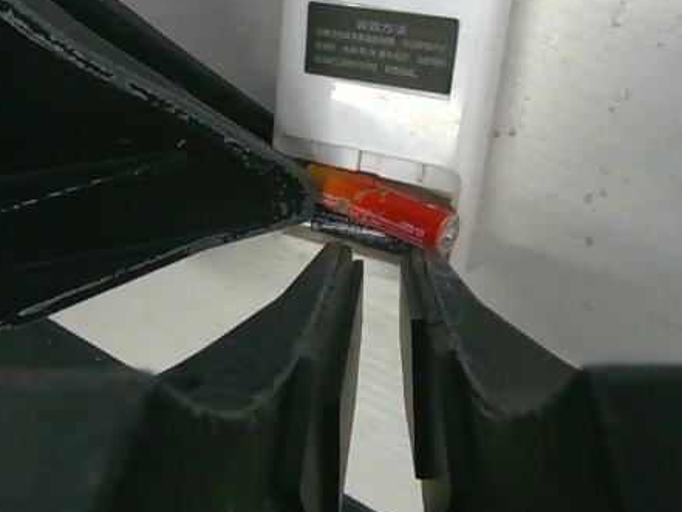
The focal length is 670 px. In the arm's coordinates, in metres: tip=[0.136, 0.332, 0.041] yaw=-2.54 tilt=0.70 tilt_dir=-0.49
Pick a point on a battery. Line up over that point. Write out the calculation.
Battery: pixel (358, 194)
Where the gripper would land: (396, 239)
Offset right in the image ~ -0.010 m
Offset up in the image ~ 0.010 m
Image right, in the arm's axes = (cos(yaw), sin(yaw)) = (cos(-2.54), sin(-2.54)) = (-0.824, -0.566)
Image up, in the arm's axes = (-sin(yaw), cos(yaw)) = (0.566, -0.824)
Move = offset right * image right + offset up * image up = -0.010 * (-0.824, -0.566) + 0.010 * (0.566, -0.824) = (0.014, -0.003) m
Goal = tip + move = (0.136, 0.332) + (0.014, -0.003) = (0.150, 0.329) m
Length of the move = sqrt(0.014**2 + (-0.003)**2) = 0.014 m
Already lined up (within 0.02 m)? 0.014 < 0.02, so yes
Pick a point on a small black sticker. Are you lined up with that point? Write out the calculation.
Small black sticker: pixel (381, 47)
Where the gripper would land: (396, 239)
Offset right in the image ~ -0.006 m
Offset up in the image ~ 0.044 m
Image right, in the arm's axes = (cos(yaw), sin(yaw)) = (cos(-2.54), sin(-2.54)) = (-0.824, -0.566)
Image up, in the arm's axes = (-sin(yaw), cos(yaw)) = (0.566, -0.824)
Move = offset right * image right + offset up * image up = -0.006 * (-0.824, -0.566) + 0.044 * (0.566, -0.824) = (0.030, -0.033) m
Goal = tip + move = (0.136, 0.332) + (0.030, -0.033) = (0.166, 0.299) m
Length of the move = sqrt(0.030**2 + (-0.033)**2) = 0.045 m
Lined up (within 0.02 m)? 0.045 >= 0.02, so no
